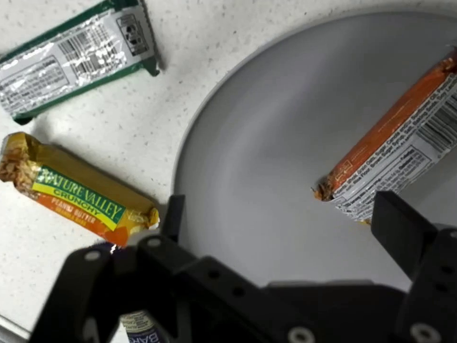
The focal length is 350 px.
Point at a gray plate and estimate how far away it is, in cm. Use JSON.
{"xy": [268, 143], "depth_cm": 24.1}
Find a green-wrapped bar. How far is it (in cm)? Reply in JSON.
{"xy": [68, 62], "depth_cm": 21.3}
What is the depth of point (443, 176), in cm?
23.6
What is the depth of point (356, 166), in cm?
21.9
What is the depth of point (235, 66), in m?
0.209
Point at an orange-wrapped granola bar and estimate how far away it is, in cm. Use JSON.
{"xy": [411, 137], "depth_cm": 20.1}
